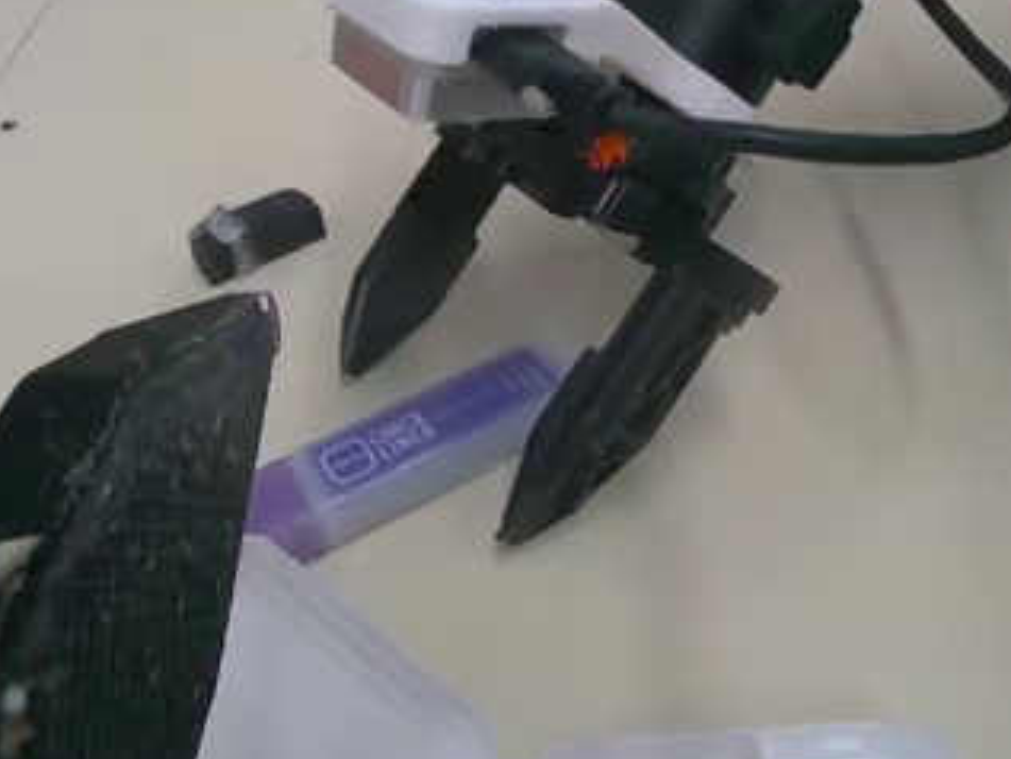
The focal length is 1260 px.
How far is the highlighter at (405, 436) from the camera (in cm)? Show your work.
Physical size ≈ 2.5 cm
Opposite edges: (390, 405), (435, 496)
Apparent size = sqrt((435 - 390)^2 + (496 - 405)^2) = 102 px
Depth = focal length * physical size / apparent size = 1260 * 2.5 / 102 = 30.9 cm
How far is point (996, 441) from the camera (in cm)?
30.8
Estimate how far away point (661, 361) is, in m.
0.282
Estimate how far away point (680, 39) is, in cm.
28.7
